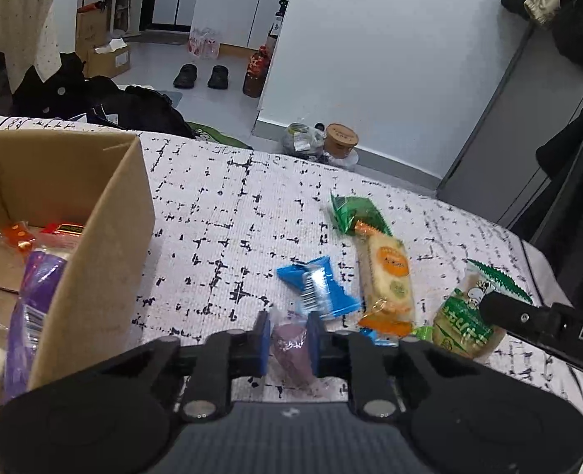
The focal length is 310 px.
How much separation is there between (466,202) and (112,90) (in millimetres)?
1633

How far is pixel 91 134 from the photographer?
0.17 metres

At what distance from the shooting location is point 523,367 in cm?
22.2

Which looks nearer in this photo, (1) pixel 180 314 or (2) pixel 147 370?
(2) pixel 147 370

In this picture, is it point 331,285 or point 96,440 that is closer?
point 96,440

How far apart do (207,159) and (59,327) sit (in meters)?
0.26

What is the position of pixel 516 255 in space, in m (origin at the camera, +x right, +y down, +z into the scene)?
(0.308, 0.023, 0.340)

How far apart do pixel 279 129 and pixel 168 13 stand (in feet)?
7.35

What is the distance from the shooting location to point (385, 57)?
1018 millimetres

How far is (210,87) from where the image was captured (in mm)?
1553

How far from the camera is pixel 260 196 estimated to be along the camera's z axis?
299 mm

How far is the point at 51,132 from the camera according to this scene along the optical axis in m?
0.16

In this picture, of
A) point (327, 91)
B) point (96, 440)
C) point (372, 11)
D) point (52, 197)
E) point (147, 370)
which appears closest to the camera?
point (96, 440)

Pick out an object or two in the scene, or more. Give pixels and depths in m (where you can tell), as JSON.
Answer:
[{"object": "purple snack", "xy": [292, 354]}, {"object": "box", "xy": [99, 217], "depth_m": 0.126}]

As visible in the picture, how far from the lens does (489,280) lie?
0.17 metres

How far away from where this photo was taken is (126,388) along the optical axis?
6.0cm

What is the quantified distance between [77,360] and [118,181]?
0.09 metres

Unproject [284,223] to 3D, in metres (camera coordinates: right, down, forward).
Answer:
(-0.006, -0.013, 0.284)
